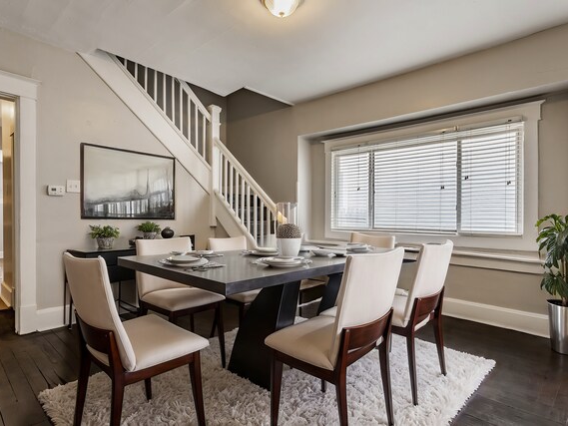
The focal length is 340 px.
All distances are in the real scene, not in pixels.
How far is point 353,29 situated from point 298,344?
2.53 metres

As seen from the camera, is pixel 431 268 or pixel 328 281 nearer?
pixel 431 268

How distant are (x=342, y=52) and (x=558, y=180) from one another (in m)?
2.25

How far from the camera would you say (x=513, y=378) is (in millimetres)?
2181

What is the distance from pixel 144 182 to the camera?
376cm

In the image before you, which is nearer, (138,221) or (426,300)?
(426,300)

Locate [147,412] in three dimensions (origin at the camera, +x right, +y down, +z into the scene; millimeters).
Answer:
(-714, 1042, 1750)

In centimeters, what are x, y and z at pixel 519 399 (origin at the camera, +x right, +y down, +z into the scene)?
(135, 107, 194)

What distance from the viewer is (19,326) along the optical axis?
2.90 m

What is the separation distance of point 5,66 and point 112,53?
87cm

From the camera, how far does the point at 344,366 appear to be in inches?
56.1

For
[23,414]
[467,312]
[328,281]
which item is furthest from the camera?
[467,312]

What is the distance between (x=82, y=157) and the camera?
3284 millimetres

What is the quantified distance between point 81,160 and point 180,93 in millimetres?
1608

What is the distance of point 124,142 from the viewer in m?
3.61

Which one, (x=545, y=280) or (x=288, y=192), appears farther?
(x=288, y=192)

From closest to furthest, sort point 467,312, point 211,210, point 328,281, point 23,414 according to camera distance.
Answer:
point 23,414 → point 328,281 → point 467,312 → point 211,210

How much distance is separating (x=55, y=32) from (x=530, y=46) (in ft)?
13.4

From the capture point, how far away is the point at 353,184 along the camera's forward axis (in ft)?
14.5

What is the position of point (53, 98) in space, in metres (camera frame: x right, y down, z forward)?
(-2.15, -1.07, 3.12)

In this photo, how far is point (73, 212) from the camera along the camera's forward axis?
10.6 ft

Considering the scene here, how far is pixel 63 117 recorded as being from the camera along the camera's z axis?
125 inches

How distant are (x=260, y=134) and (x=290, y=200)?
3.93 feet
